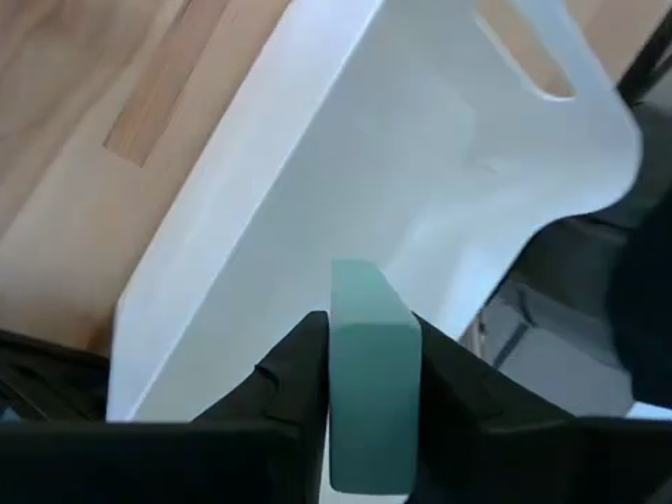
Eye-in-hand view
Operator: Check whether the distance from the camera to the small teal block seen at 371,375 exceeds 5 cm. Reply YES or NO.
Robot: YES
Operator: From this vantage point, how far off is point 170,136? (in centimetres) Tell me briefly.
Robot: 17.4 cm, roughly.
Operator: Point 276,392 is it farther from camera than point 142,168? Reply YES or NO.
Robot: NO
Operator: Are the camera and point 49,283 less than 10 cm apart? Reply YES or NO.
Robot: NO
